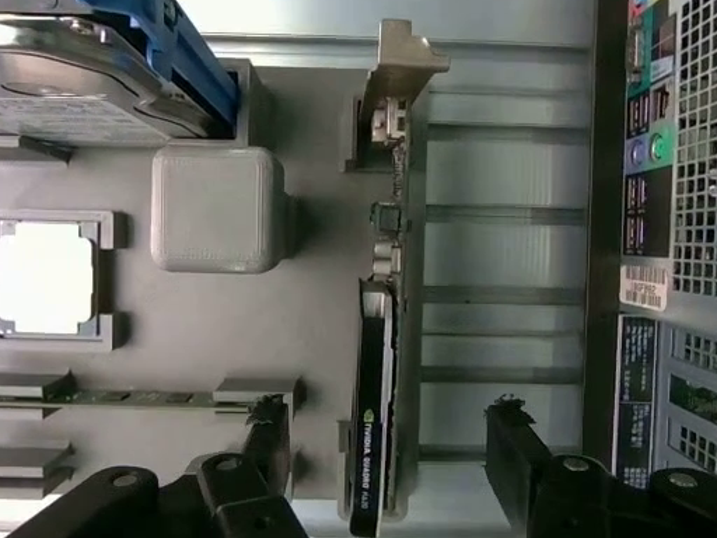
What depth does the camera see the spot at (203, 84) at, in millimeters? Approximately 181 mm.
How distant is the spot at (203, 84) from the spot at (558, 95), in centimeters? Somewhere around 17.3 cm.
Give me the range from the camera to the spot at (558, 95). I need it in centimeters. Looks like 26.6 cm.
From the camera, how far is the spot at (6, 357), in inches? I'd estimate 10.3 in.
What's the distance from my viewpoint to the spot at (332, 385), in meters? 0.268 m or so.
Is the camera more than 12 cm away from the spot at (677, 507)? no
